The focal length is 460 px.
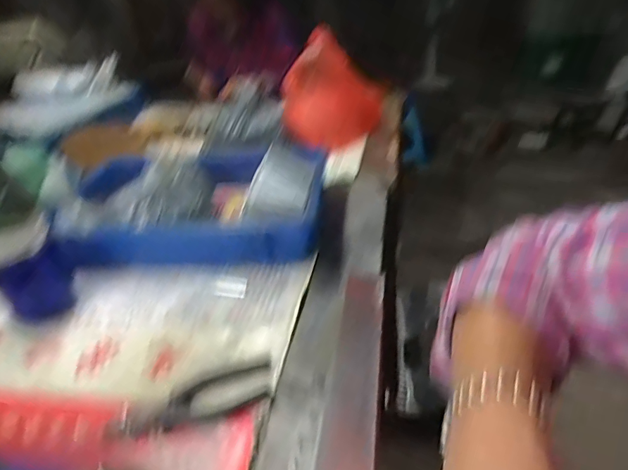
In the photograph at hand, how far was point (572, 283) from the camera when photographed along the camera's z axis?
28.3 cm

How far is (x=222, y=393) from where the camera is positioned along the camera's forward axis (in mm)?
458

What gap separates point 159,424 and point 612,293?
389 millimetres

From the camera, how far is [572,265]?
286 mm

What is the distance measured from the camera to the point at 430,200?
6.509 ft

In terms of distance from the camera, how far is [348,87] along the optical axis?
1.140m

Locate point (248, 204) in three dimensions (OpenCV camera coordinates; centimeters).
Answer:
(-9.2, -4.3, 64.0)

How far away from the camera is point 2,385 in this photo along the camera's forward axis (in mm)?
509

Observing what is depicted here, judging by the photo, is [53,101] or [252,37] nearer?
[53,101]

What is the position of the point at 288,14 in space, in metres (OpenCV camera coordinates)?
(-0.072, -0.621, 1.282)

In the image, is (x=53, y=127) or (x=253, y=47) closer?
(x=53, y=127)

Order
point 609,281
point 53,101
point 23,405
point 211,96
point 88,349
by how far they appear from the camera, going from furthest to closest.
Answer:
point 211,96 > point 53,101 > point 88,349 > point 23,405 > point 609,281

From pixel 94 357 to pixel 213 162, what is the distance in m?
0.491

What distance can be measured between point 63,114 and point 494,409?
1.239 meters

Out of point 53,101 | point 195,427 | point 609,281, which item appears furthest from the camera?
point 53,101

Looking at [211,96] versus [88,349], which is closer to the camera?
[88,349]

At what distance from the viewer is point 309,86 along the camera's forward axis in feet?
3.917

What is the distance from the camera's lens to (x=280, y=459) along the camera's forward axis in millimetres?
399

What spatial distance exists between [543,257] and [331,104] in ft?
3.305

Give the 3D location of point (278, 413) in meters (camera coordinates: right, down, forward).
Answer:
(-0.034, 0.172, 0.439)

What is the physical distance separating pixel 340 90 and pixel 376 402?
0.904m

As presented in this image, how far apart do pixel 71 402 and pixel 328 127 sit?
103.4 centimetres

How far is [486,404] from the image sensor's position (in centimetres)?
21.5
